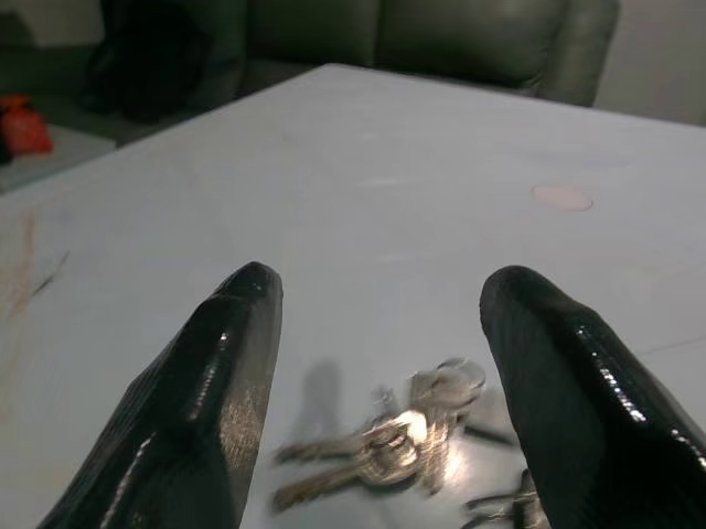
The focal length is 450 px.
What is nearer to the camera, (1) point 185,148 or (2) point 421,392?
(2) point 421,392

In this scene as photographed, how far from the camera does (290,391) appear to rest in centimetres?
18.7

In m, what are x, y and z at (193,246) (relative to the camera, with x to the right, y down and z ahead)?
(-0.096, -0.008, 0.274)

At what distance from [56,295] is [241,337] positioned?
0.205 metres

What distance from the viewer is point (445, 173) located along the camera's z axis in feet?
1.330

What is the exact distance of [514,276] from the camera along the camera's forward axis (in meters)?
0.095

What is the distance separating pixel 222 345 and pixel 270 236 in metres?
0.228

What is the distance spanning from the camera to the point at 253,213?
1.032 ft

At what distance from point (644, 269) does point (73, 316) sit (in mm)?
337

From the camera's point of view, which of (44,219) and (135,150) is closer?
(44,219)

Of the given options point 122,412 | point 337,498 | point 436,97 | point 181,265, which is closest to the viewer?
point 122,412

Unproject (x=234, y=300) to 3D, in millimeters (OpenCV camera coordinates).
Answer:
(-20, 7, 77)

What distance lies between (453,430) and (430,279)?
106mm

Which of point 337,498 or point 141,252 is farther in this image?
point 141,252

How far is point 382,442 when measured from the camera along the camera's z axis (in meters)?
0.169

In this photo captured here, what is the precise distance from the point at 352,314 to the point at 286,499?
0.099m

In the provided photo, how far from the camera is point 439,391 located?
0.189 meters

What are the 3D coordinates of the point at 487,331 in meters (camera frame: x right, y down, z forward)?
(0.032, 0.017, 0.104)

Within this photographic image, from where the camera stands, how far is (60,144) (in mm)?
1055

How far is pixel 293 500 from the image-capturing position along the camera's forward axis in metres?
0.150

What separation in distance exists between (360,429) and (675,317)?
200 millimetres

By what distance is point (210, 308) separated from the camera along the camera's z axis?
75 mm

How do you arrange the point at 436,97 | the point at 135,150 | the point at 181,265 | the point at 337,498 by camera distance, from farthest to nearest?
1. the point at 436,97
2. the point at 135,150
3. the point at 181,265
4. the point at 337,498
